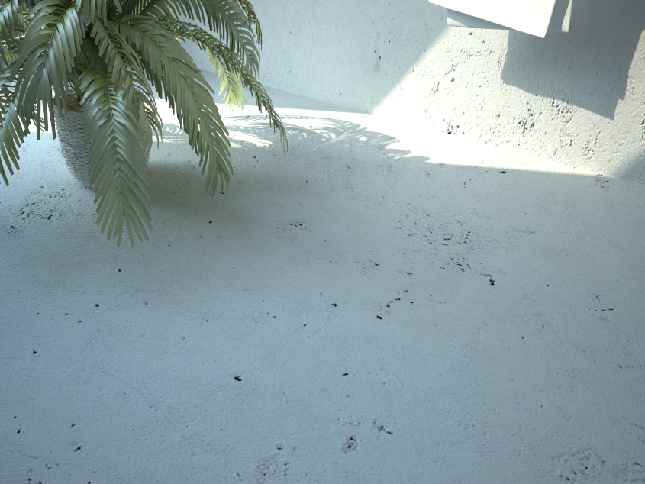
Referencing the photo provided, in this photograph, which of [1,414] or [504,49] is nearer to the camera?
[1,414]

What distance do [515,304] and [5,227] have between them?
1.44 m

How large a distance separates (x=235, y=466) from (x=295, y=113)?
177 cm

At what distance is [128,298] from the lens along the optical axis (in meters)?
1.69

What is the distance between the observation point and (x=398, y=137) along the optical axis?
101 inches

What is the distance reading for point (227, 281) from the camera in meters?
1.75

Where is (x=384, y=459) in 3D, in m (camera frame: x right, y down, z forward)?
(0.12, 0.41, 1.27)

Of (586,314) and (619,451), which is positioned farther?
(586,314)

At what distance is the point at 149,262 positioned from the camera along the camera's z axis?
5.98ft

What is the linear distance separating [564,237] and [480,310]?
0.47 meters

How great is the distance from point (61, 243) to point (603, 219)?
1593 mm

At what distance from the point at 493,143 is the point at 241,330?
136 centimetres

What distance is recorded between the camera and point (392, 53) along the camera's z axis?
259cm

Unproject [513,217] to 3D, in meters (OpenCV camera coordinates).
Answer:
(0.58, -0.07, 2.05)

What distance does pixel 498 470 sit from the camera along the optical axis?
1253 mm

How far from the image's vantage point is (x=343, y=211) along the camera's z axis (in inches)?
81.5

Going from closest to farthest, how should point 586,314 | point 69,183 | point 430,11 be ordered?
point 586,314 < point 69,183 < point 430,11

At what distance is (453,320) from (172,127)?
1.47 metres

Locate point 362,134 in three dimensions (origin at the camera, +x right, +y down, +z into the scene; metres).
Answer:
(0.15, -0.41, 2.58)

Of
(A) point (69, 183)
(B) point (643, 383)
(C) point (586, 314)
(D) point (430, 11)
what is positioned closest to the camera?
(B) point (643, 383)

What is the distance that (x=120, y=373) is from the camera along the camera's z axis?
4.79 ft

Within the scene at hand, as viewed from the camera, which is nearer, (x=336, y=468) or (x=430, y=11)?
(x=336, y=468)

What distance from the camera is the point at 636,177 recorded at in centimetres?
226
